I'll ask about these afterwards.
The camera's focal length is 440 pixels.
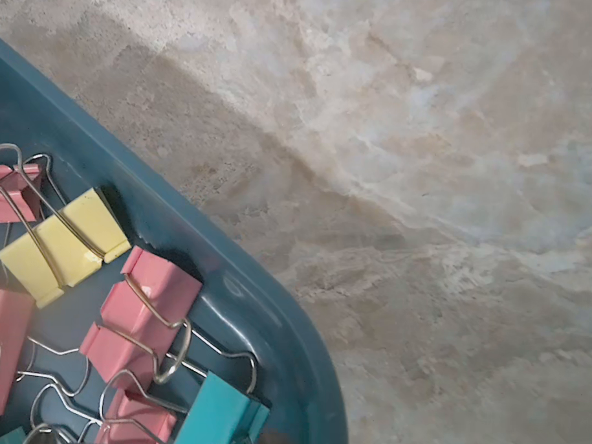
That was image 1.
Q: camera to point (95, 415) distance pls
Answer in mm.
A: 176 mm
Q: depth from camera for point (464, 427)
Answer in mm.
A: 193 mm
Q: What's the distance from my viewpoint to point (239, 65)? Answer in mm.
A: 218 mm
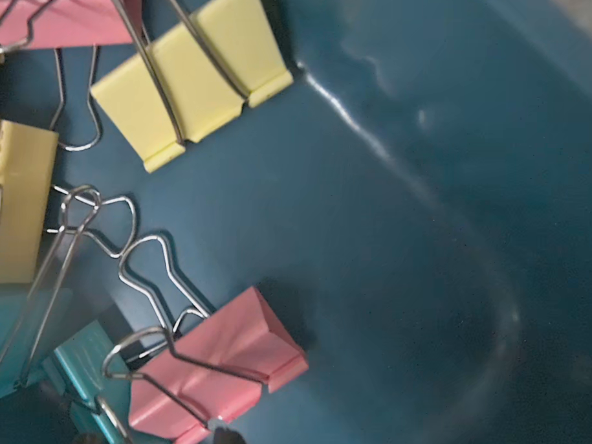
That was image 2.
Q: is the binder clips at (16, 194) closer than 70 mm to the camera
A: no
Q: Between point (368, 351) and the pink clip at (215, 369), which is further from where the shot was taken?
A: point (368, 351)
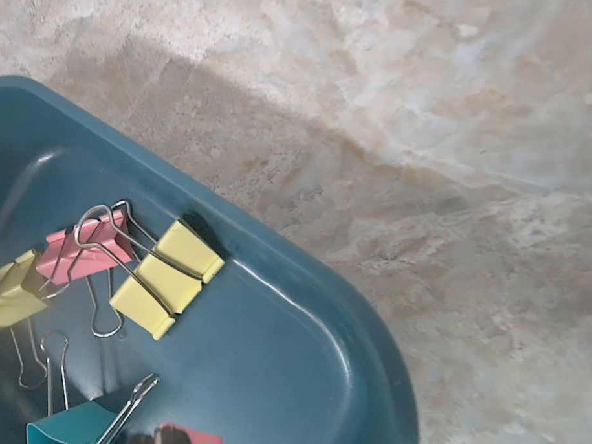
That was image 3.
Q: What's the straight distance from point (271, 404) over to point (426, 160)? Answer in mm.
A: 122 mm
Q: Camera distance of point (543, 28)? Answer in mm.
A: 220 mm
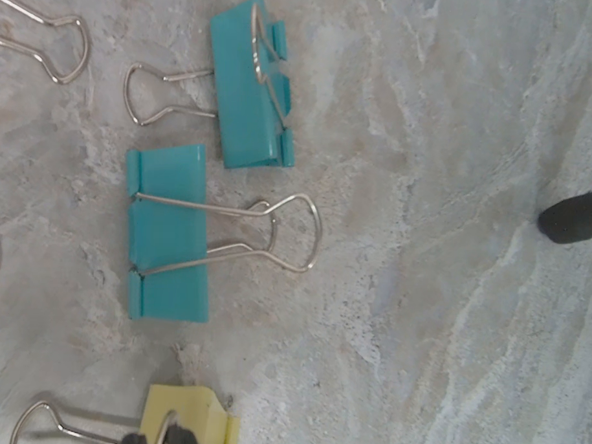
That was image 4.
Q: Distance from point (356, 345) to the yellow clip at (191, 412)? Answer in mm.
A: 77 mm
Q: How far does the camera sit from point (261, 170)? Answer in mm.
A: 167 mm
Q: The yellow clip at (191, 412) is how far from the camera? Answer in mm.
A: 139 mm
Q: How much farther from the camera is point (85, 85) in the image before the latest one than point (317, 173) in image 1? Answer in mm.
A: 36 mm
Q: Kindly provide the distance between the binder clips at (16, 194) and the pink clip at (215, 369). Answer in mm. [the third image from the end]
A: 81 mm
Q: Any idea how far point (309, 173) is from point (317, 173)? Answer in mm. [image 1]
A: 4 mm
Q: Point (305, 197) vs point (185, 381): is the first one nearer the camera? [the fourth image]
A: no
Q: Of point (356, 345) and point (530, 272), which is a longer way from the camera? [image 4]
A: point (530, 272)
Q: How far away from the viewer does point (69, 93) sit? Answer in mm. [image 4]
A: 124 mm
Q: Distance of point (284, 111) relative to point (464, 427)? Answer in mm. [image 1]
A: 138 mm
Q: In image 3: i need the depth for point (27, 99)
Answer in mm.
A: 183 mm
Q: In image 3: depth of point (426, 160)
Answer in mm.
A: 217 mm
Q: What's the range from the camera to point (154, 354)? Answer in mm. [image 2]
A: 143 mm
